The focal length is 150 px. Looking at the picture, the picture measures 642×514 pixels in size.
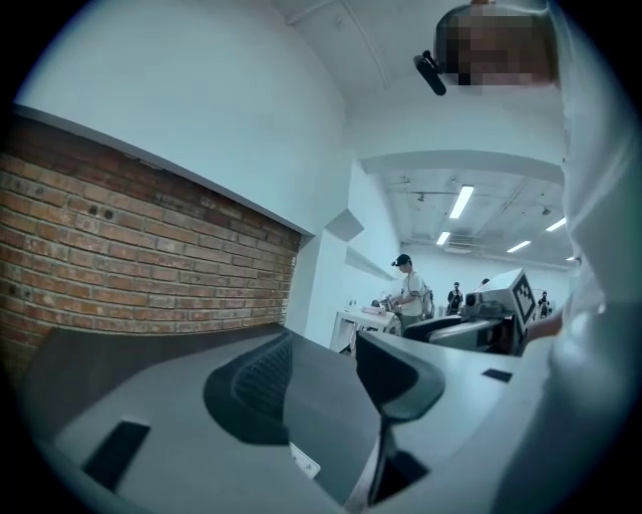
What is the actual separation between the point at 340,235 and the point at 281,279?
58.0 centimetres

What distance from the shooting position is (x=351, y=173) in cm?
98.8

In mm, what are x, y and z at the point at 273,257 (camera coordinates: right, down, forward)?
(-306, -4, 942)

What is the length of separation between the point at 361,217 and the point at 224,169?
3.273 feet

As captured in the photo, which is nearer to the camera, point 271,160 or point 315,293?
point 271,160

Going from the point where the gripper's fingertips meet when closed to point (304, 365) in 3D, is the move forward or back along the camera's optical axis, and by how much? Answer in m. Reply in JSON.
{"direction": "forward", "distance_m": 0.465}

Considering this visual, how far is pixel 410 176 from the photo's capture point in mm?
2225

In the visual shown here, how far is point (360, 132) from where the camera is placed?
1.136 m

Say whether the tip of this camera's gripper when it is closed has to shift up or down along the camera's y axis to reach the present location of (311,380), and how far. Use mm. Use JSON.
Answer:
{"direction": "down", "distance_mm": 413}

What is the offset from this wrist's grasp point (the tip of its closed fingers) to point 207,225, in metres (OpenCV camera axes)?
(-0.533, -0.204, 0.483)

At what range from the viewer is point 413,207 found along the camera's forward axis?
10.074 ft

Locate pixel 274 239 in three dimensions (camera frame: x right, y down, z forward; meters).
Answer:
(-0.298, -0.119, 0.934)

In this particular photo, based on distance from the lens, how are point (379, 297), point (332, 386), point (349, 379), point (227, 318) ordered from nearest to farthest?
point (332, 386) → point (349, 379) → point (227, 318) → point (379, 297)

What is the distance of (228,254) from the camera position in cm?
69.7

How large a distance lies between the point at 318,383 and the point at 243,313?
1.838 feet

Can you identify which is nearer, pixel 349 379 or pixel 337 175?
pixel 349 379

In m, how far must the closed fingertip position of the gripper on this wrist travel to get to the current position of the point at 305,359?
0.668

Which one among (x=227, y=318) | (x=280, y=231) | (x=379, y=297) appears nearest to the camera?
(x=227, y=318)

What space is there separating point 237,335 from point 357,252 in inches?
56.38

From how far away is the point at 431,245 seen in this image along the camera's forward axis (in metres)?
4.319

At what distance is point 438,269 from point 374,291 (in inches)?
106.45

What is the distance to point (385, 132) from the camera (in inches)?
39.66

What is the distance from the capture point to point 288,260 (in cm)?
105.5

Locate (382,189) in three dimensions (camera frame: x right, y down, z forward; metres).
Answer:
(1.147, -1.288, 2.569)

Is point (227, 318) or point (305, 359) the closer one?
point (305, 359)

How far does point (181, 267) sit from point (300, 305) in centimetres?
75.0

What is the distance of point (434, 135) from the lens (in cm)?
79.0
